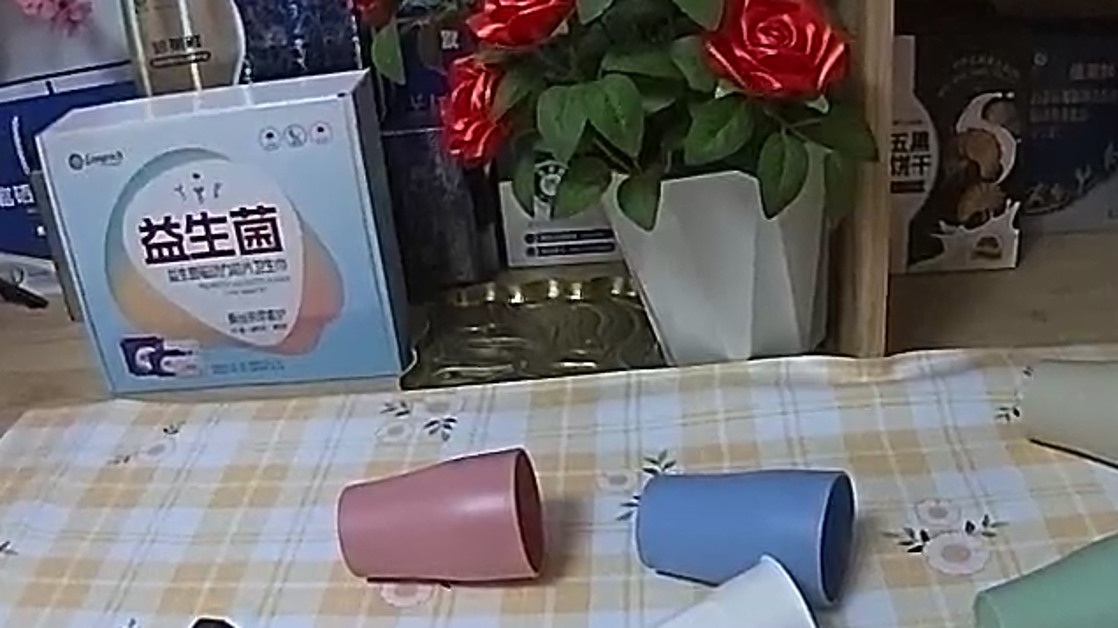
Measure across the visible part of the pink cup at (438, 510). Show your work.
True size ≈ 6.5 cm
Endpoints: (433, 464), (446, 583)
Apparent size = sqrt((446 - 433)^2 + (583 - 464)^2) = 120 px
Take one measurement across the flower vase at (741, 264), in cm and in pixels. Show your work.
True size ≈ 13.1 cm
Endpoints: (633, 276), (820, 256)
Apparent size = sqrt((820 - 633)^2 + (276 - 256)^2) = 188 px
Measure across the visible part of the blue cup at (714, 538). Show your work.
True size ≈ 11.7 cm
Endpoints: (637, 538), (853, 538)
Apparent size = 853 - 637 = 216 px
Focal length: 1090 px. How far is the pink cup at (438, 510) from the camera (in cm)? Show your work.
Distance from the camera = focal length * true size / apparent size = 1090 * 6.5 / 120 = 59.0 cm
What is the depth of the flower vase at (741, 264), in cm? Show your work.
Distance from the camera = focal length * true size / apparent size = 1090 * 13.1 / 188 = 76.0 cm
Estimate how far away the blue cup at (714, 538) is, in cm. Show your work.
Distance from the camera = focal length * true size / apparent size = 1090 * 11.7 / 216 = 59.0 cm
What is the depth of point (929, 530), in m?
0.607
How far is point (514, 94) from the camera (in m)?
0.635
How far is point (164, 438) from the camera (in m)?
0.718
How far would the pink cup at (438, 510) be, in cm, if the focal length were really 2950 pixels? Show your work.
Distance from the camera = focal length * true size / apparent size = 2950 * 6.5 / 120 = 159.8 cm
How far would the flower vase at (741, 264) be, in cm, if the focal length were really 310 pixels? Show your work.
Distance from the camera = focal length * true size / apparent size = 310 * 13.1 / 188 = 21.6 cm
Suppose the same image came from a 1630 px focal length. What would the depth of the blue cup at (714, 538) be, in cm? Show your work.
Distance from the camera = focal length * true size / apparent size = 1630 * 11.7 / 216 = 88.3 cm
